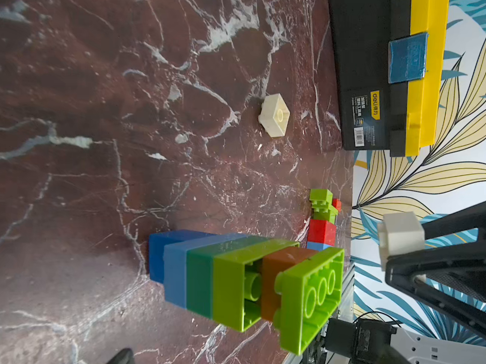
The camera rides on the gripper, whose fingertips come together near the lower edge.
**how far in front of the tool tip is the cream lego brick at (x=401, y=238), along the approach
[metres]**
0.063 m

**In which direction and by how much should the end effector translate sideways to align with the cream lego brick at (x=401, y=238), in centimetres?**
Right 8.5 cm

